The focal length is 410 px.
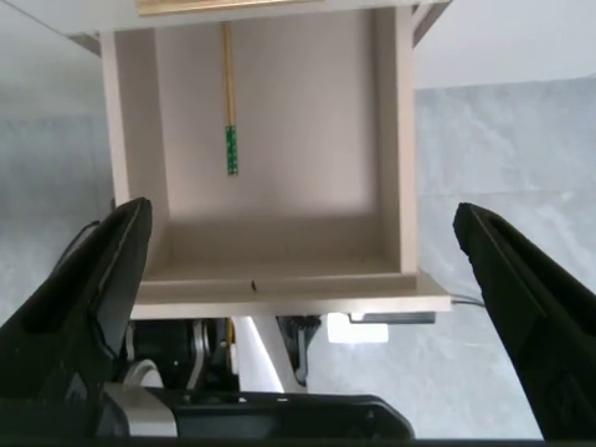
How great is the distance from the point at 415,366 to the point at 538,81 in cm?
71.9

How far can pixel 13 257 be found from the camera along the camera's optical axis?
1.03 meters

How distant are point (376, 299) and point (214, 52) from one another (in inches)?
16.70

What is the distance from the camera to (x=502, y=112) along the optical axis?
3.080 feet

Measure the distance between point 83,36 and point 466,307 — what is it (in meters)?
0.95

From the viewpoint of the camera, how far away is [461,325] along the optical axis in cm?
100.5

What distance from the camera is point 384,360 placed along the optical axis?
102.4 cm

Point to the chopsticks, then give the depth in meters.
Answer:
(229, 106), 0.605 meters

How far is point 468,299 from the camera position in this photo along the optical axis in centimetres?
99.8

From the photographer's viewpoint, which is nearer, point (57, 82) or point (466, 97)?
point (57, 82)

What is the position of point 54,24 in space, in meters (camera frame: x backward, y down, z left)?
(-0.370, -0.188, 0.230)

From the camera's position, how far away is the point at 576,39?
0.64m

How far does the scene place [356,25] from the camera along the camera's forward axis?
1.975 feet

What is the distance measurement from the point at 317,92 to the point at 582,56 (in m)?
0.51

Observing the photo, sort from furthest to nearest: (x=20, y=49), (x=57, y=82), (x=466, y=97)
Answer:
(x=466, y=97) > (x=57, y=82) > (x=20, y=49)

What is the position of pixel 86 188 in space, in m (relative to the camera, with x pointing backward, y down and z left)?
(-0.997, -0.089, 0.534)

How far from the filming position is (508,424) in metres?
1.03

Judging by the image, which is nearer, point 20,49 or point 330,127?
point 20,49
